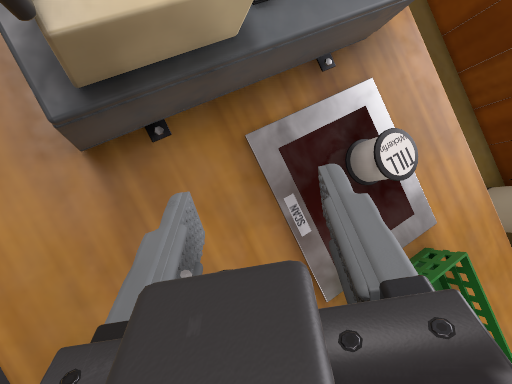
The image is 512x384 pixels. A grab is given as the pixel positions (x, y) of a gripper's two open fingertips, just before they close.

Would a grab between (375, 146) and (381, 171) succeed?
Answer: No

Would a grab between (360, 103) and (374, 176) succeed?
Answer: No

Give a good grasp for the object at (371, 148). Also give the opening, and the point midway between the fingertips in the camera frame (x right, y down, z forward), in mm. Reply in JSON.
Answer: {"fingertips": [[370, 126], [386, 191]], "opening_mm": 82, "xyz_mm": [148, -40, 378]}

